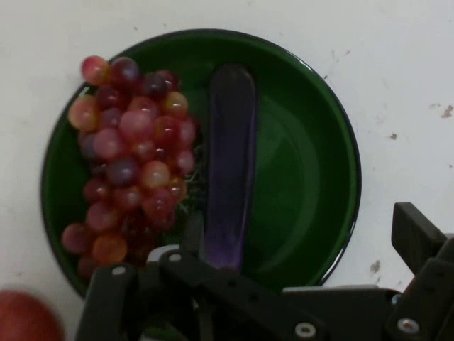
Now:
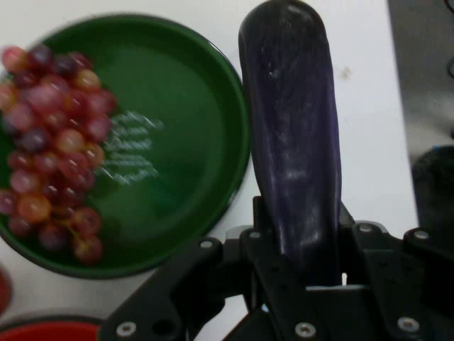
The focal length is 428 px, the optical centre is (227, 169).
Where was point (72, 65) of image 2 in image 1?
[162, 86]
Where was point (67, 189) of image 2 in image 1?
[146, 229]
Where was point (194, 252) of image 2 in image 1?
on the gripper
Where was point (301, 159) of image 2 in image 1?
out of view
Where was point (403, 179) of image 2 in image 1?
out of view
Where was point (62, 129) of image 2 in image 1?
[149, 160]
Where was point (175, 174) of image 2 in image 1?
[264, 218]
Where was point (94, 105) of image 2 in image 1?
[185, 134]
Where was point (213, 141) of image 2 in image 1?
[310, 183]
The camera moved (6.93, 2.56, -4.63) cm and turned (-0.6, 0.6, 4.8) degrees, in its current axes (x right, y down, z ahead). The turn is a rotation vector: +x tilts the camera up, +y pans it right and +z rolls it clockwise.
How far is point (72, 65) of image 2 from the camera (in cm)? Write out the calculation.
In image 1: (162, 86)
Lens distortion: small
Without the rotation = (162, 86) rotated by (0.6, -0.6, -4.8) degrees = (150, 87)
Disparity in x = 150 - 72 = 78 px
Pixels from centre = 150 - 227 = -77 px
Depth = (focal length * move right - pixels from centre * move ahead) / disparity = (428 * 6.93 - (-77) * (-4.63)) / 78 = (2966.04 - 356.51) / 78 = 2609.53 / 78 = 33.5 cm
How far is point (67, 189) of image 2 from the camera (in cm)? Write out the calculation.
In image 1: (146, 229)
Lens distortion: small
Without the rotation = (146, 229) rotated by (0.6, -0.6, -4.8) degrees = (147, 231)
Disparity in x = 147 - 67 = 80 px
Pixels from centre = 147 - 227 = -80 px
Depth = (focal length * move right - pixels from centre * move ahead) / disparity = (428 * 6.93 - (-80) * (-4.63)) / 80 = (2966.04 - 370.4) / 80 = 2595.64 / 80 = 32.4 cm
